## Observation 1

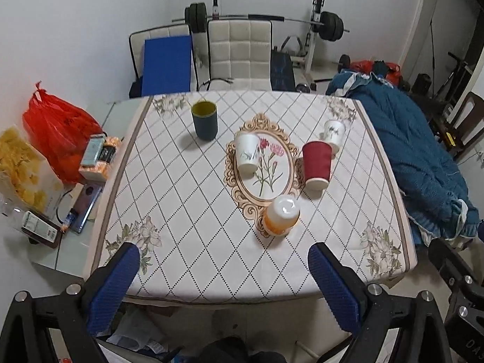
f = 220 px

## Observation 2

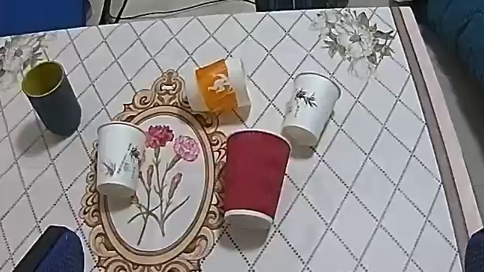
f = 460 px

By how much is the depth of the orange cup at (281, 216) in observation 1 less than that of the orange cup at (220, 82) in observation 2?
25.0 cm

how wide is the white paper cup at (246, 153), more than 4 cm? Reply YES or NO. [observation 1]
YES

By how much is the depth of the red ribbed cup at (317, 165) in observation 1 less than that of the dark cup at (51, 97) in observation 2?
11.4 cm

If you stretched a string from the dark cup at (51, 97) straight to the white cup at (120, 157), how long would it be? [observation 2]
about 14.4 cm

